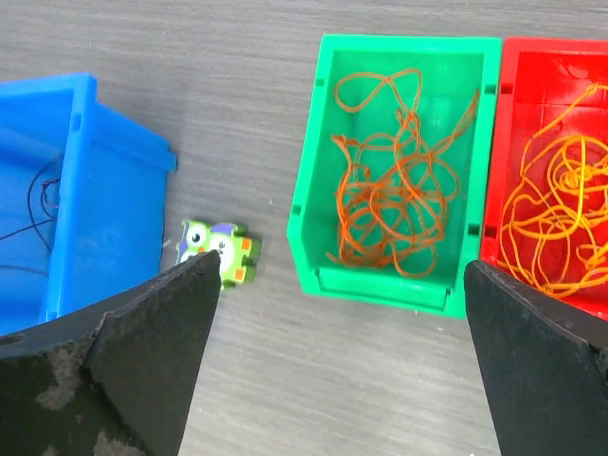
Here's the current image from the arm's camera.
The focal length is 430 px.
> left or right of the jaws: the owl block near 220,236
Left.
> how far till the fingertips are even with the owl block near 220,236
Approx. 13.5 cm.
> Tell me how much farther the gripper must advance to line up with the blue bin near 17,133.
That'd be 21.8 cm.
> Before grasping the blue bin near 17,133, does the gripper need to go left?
yep
